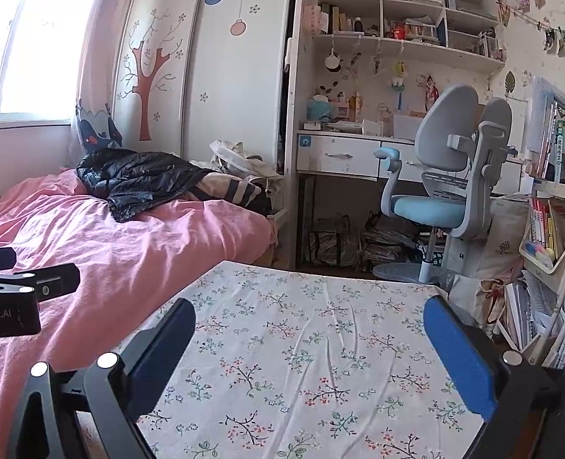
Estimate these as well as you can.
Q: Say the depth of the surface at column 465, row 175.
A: 80.3 centimeters.
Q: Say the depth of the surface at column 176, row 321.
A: 9.7 centimeters.
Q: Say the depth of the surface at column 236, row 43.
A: 127.2 centimeters.
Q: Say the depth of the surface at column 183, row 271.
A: 56.1 centimeters.
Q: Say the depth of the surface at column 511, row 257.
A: 83.2 centimeters.
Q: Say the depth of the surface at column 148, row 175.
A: 100.8 centimeters.
